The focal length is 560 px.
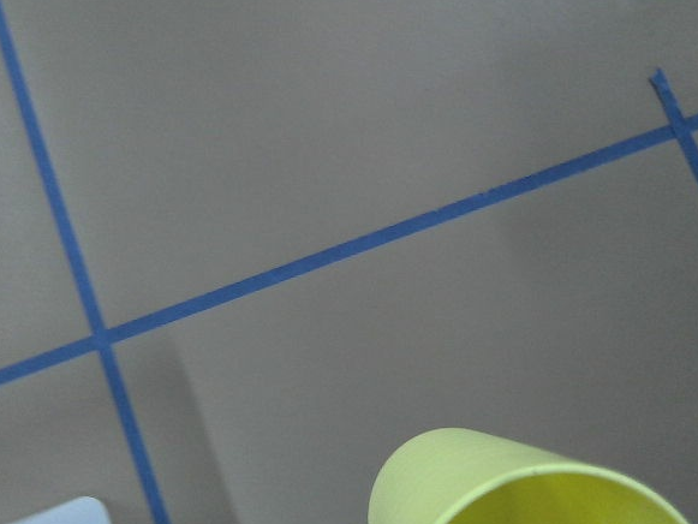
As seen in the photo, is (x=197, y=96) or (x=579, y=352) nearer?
(x=579, y=352)

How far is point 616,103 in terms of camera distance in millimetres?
362

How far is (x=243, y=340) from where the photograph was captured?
1.162ft

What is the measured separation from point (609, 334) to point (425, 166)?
0.154 metres

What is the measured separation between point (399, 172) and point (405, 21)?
4.04 inches

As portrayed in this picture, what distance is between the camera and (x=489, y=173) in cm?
36.0

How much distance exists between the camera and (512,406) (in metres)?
0.344

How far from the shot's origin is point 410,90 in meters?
0.368

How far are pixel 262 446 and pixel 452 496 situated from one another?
221 millimetres

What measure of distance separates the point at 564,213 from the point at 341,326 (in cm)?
15.7

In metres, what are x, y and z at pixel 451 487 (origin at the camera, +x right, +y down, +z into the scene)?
(0.028, 0.062, 0.153)

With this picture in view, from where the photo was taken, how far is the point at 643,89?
1.188 feet

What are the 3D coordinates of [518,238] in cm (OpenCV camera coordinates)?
(10.7, -1.5, 35.5)

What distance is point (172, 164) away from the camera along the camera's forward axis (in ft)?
1.207

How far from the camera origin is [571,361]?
34.6 centimetres

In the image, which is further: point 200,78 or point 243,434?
point 200,78

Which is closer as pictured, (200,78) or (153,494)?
(153,494)

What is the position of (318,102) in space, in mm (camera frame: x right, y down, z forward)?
(-20, -105, 369)

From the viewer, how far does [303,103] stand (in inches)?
14.53

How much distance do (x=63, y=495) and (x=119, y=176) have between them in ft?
0.681

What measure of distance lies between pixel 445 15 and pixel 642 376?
0.262 meters
